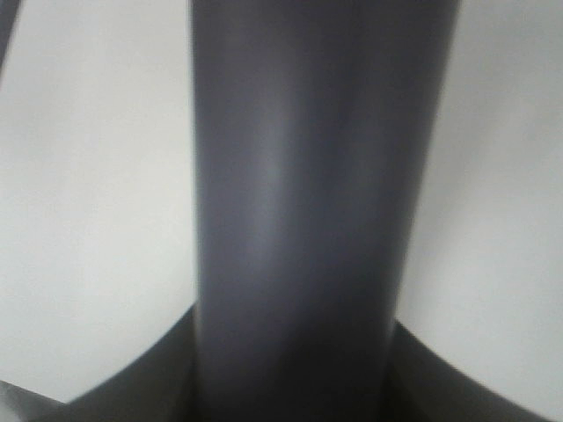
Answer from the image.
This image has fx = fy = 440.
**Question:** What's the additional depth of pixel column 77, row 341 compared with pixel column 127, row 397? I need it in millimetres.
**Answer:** 232

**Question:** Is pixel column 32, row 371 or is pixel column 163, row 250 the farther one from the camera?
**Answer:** pixel column 32, row 371

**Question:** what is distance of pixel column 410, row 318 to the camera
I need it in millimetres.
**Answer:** 264

